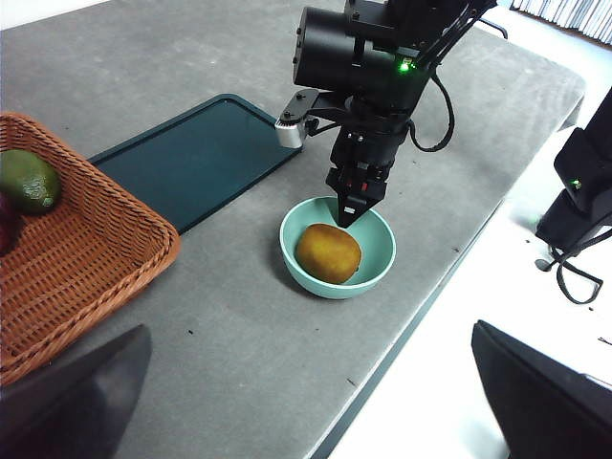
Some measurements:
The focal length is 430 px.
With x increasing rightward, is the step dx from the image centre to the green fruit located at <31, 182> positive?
no
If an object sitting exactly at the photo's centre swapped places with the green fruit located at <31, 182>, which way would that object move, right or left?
left
